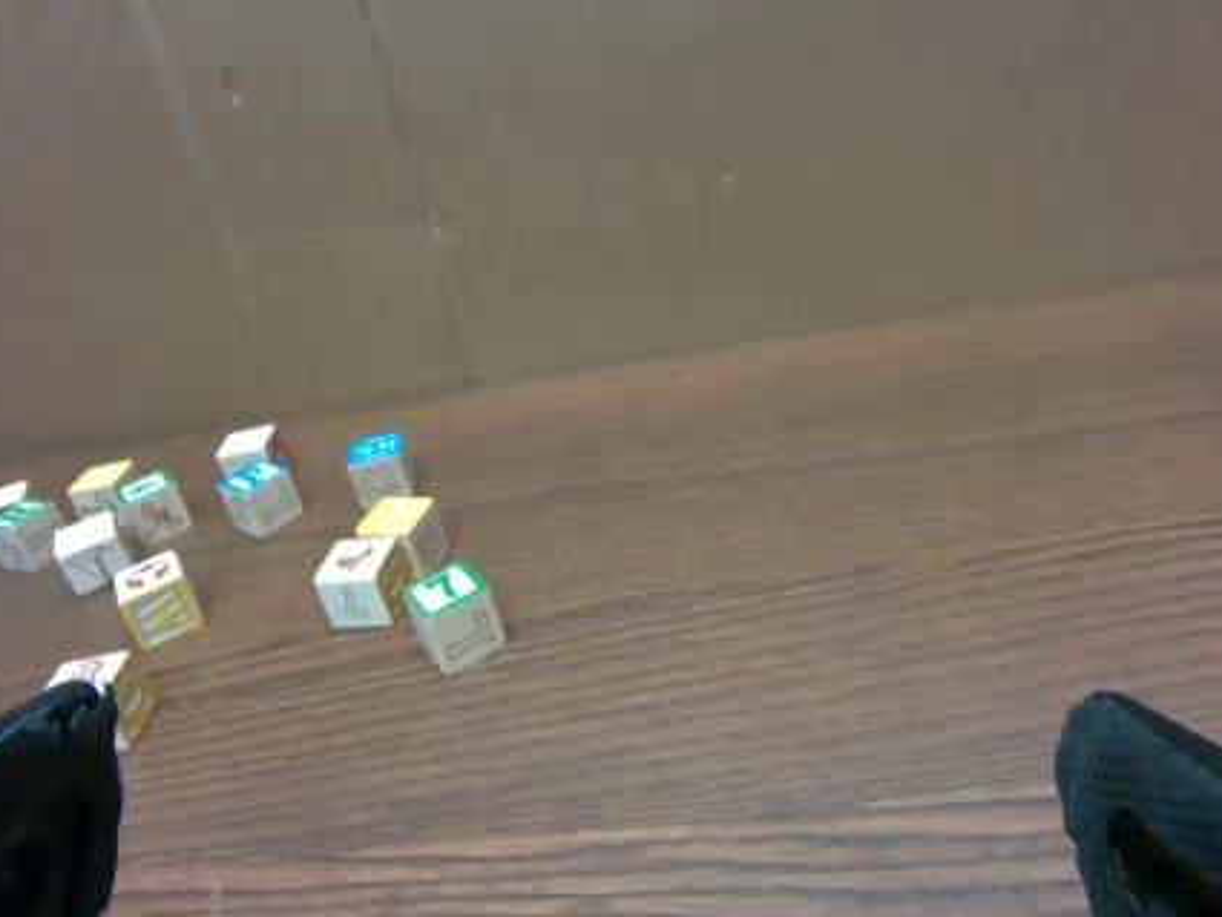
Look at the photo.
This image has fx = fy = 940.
- Is the teal-sided cube at (447, 599) thinner than 0.015 meters across?
- Nope.
- The white cube at (90, 547) is fixed in place; which horizontal direction should the teal-sided cube at (447, 599) be shifted to reach it?
- Left.
- In the photo, is the pale wooden cube at (366, 573) further right or further left than the white cube at (90, 547)?
- Right.
